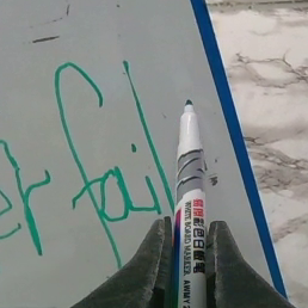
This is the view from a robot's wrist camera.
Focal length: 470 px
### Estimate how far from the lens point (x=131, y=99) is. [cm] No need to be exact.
Roughly 21cm from the viewpoint.

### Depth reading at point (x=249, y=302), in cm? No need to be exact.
It's 8cm away.

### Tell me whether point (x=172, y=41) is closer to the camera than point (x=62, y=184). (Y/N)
Y

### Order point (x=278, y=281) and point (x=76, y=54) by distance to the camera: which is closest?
Point (x=76, y=54) sits closer.

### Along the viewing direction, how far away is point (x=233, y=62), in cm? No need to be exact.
Estimated at 51cm.

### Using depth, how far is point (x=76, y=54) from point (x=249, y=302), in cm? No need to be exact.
~14cm

